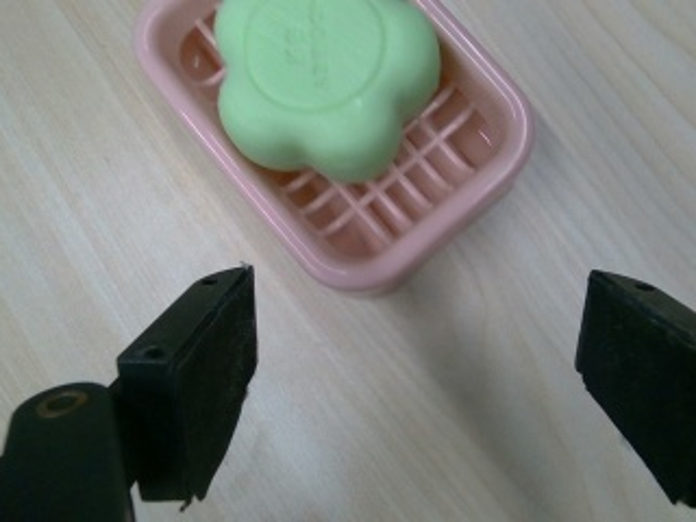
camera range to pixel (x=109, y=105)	0.19 m
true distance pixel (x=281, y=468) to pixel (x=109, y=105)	0.15 m
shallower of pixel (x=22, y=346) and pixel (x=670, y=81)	pixel (x=670, y=81)
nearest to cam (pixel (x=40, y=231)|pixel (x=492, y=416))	pixel (x=492, y=416)
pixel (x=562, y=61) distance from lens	0.17 m
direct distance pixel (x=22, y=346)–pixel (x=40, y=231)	0.05 m
